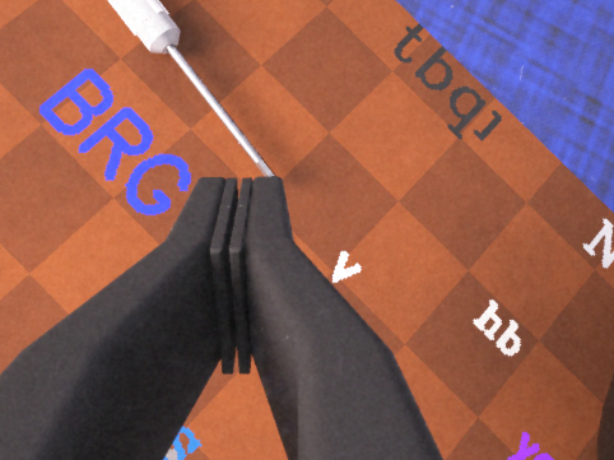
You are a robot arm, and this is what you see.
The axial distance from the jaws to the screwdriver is 10.3 centimetres.
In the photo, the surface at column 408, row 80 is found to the right of the gripper.
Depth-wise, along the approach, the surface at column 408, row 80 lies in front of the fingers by 11.7 centimetres.
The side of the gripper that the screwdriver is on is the left.
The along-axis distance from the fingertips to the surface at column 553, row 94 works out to 12.2 centimetres.
